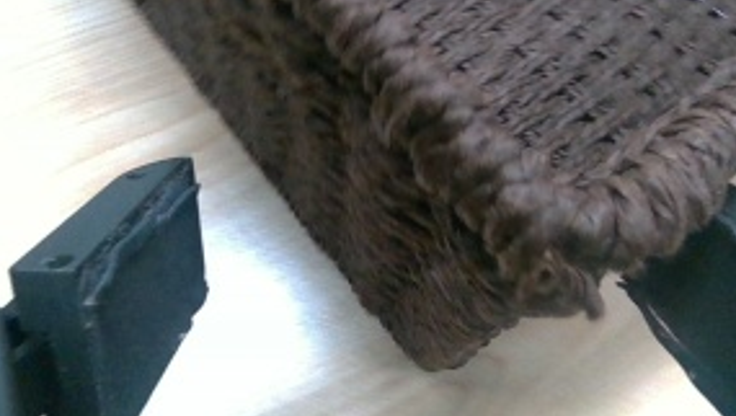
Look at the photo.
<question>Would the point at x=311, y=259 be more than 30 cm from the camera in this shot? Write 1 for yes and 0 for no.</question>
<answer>0</answer>
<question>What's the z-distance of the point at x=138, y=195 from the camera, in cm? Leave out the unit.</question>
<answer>9.0</answer>
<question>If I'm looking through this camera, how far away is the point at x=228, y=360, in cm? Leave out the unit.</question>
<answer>17.3</answer>
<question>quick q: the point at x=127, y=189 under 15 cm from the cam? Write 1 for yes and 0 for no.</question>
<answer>1</answer>
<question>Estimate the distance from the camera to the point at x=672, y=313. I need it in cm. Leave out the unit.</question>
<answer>9.1</answer>
